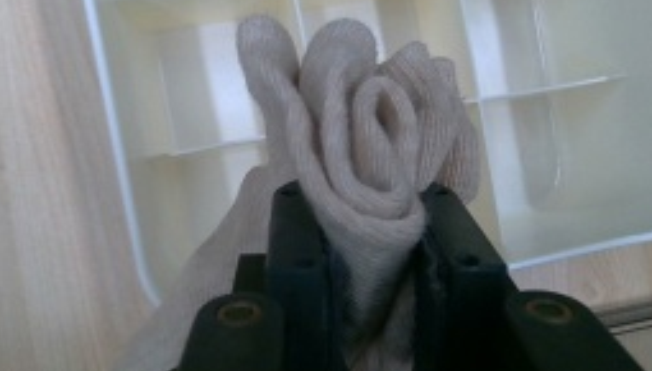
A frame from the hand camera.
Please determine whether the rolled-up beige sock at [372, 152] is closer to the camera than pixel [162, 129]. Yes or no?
Yes.
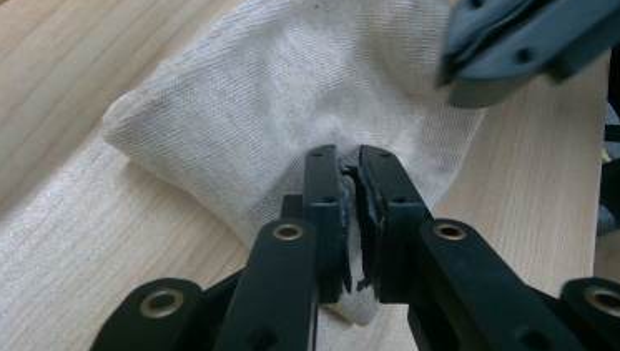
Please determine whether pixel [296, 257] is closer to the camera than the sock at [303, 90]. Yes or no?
Yes.
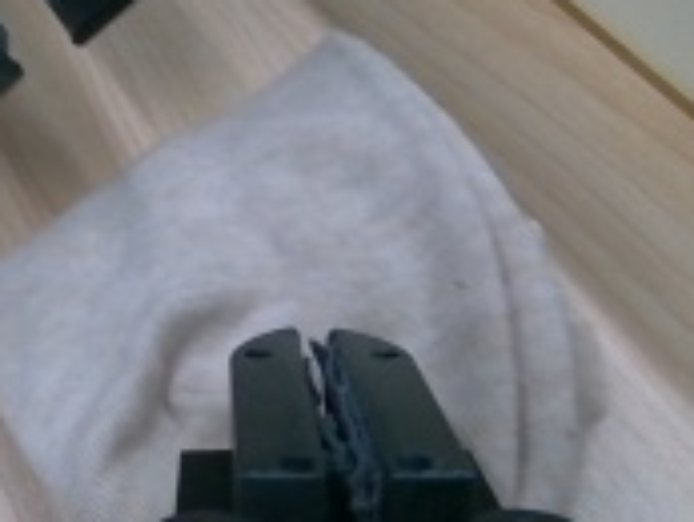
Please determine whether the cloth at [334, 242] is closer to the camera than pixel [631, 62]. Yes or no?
Yes.
